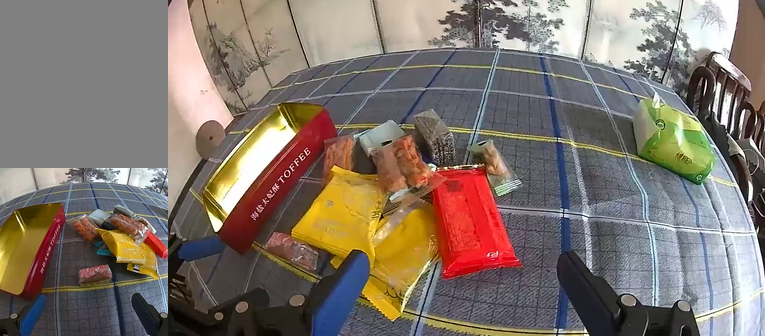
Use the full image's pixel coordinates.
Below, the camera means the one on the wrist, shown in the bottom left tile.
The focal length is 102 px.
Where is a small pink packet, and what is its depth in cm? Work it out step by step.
Location: (95, 275)
Endpoints: (79, 279), (111, 272)
Size in pixels = √((111 − 79)² + (279 − 272)²) = 33 px
Physical size ≈ 5.0 cm
Distance = focal length × physical size / size in pixels = 102 × 5.0 / 33 = 15.5 cm
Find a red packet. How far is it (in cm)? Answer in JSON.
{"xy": [156, 244], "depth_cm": 19.2}
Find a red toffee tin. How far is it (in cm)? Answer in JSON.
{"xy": [49, 252], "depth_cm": 18.9}
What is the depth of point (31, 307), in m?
0.07
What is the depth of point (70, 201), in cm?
32.0
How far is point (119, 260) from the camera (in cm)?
14.3
